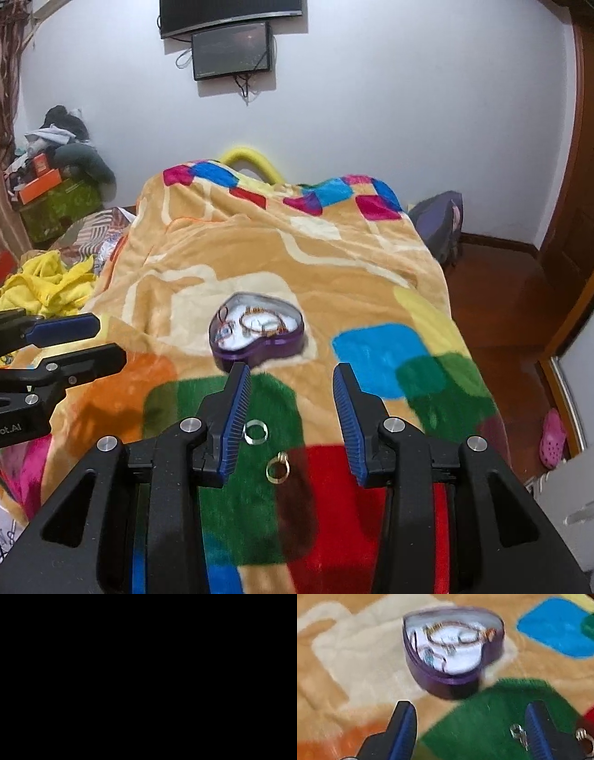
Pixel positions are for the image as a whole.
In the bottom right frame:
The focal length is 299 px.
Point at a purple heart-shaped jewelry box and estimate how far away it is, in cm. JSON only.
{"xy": [454, 652], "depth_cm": 26.9}
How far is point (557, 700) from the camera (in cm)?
25.8
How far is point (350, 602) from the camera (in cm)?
32.4
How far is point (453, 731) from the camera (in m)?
0.235
